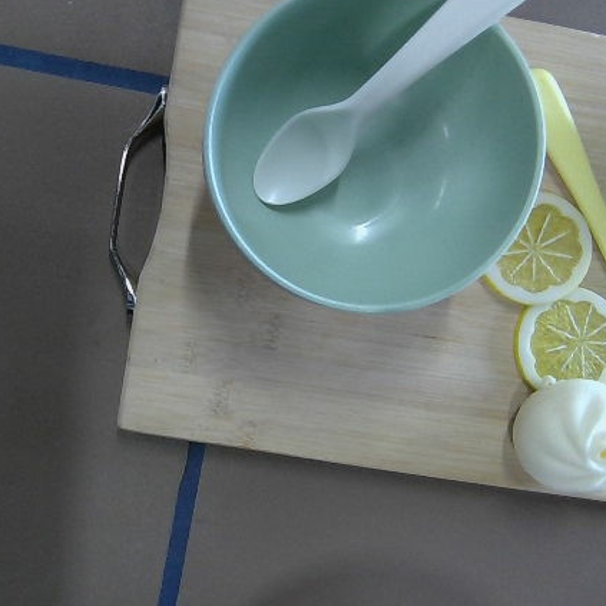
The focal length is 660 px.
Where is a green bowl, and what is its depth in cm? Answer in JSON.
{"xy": [384, 182], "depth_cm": 31.8}
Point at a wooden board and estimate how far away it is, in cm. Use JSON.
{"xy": [327, 383], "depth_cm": 34.4}
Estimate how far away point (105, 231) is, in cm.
34.3
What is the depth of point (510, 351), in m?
0.349
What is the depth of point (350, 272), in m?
0.296
